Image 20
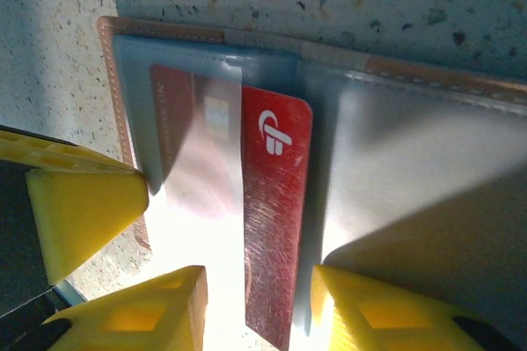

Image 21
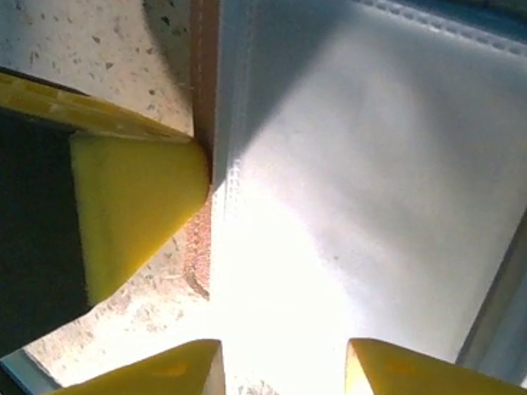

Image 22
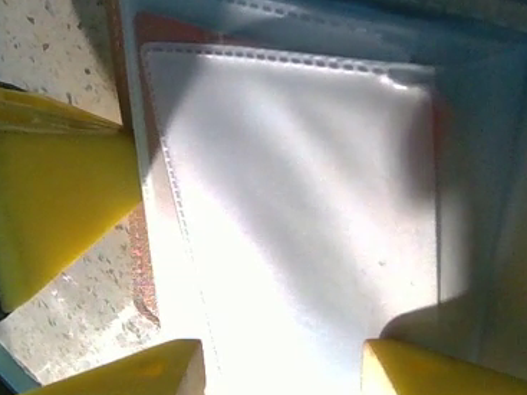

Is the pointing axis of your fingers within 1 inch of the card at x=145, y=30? No.
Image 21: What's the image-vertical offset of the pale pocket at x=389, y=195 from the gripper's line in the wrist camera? Up 0.9 inches.
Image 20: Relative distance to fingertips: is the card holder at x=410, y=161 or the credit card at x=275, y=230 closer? The credit card.
